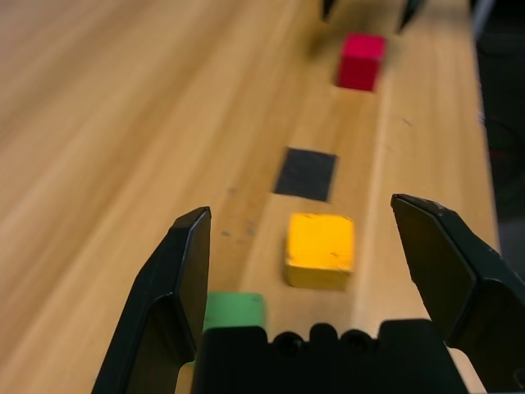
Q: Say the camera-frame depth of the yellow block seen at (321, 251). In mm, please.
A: About 206mm
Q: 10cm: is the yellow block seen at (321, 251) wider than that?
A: No
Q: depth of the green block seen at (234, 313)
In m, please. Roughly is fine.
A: About 0.19m
